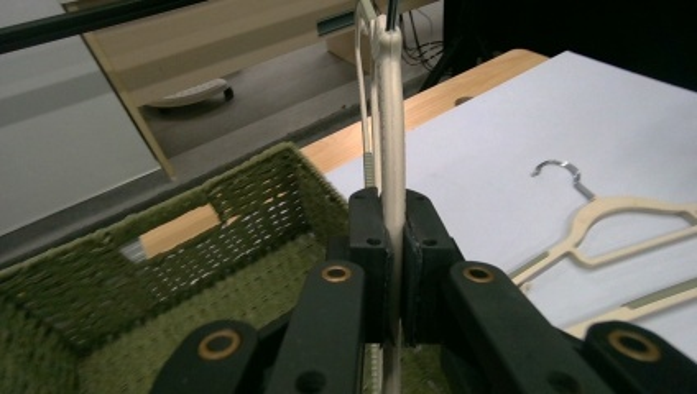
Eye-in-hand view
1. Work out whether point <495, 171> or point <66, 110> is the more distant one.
Point <66, 110>
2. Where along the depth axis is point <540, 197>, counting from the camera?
0.428 meters
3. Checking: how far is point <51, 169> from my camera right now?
1.175 meters
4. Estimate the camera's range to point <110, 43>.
1.121 meters
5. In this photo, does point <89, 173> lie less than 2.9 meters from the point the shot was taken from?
Yes
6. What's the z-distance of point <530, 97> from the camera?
0.581 meters
